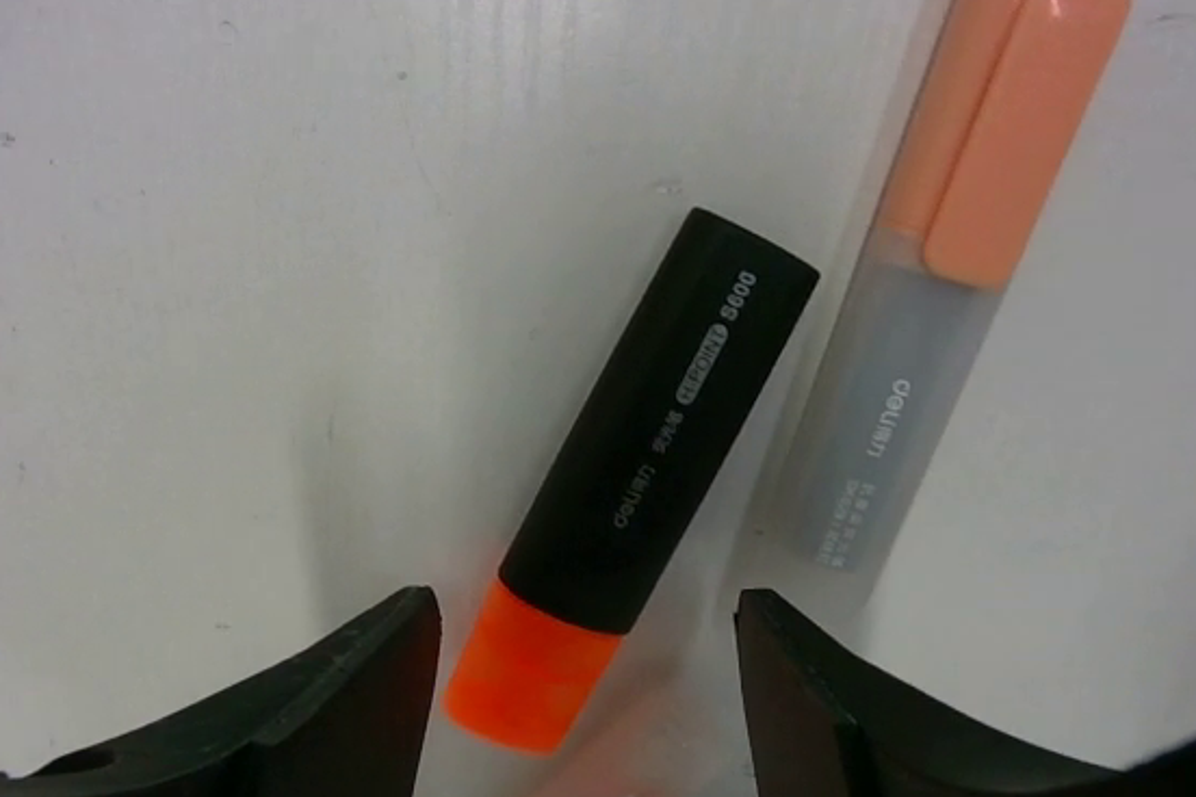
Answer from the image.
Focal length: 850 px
Prompt: With y pointing up, when moving the mouse from the orange cap at (1025, 50) to the marker at (668, 406), is the vertical offset positive or negative?
Response: Negative

Prompt: Looking through the camera, which side of the marker at (668, 406) does the orange cap at (1025, 50) not sit on, left or right?
Response: Left

Prompt: A scan reads the image's pixels row by row starting from the bottom. Which does it reach first, the marker at (668, 406) or the orange cap at (1025, 50)?
Response: The marker

Prompt: Suppose the marker at (668, 406) is rotated so it points at the orange cap at (1025, 50). Does it then point left or right in the camera's view?
Response: Right

